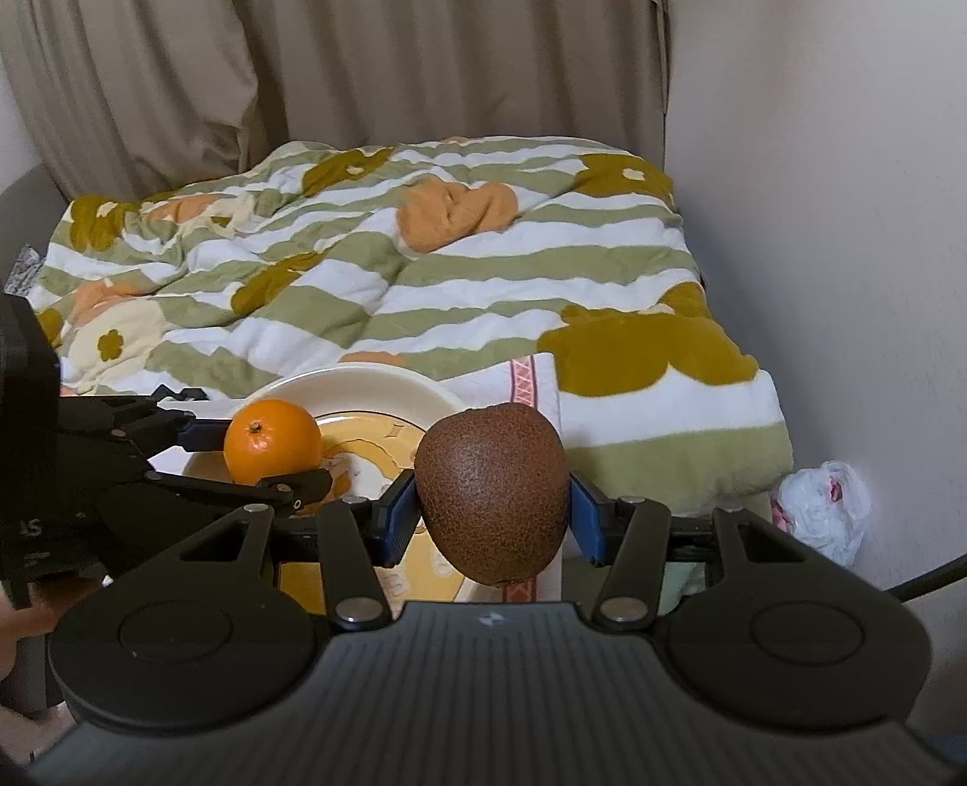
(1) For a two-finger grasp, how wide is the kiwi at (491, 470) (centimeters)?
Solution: 4.4
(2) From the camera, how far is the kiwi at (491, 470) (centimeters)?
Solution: 12.3
